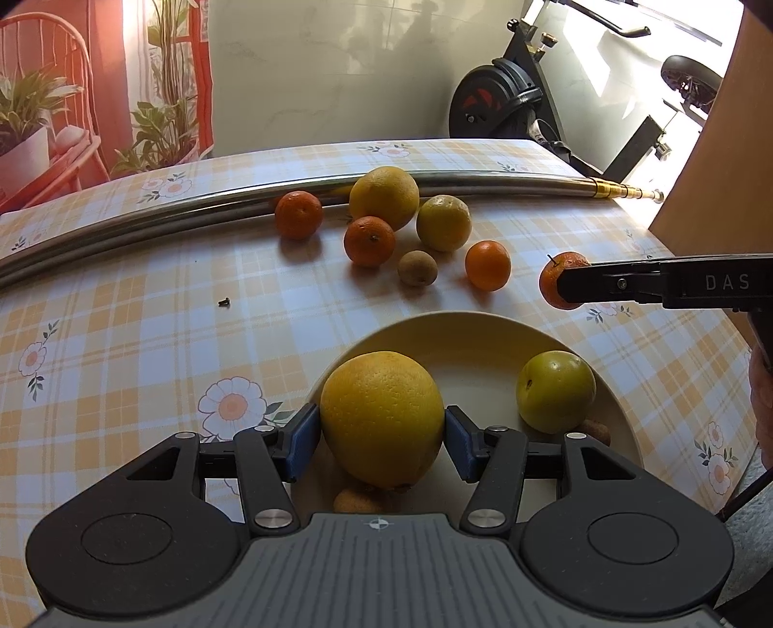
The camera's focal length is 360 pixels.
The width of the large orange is 5 cm.
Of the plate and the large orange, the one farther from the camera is the plate.
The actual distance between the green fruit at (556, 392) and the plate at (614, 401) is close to 6 cm.
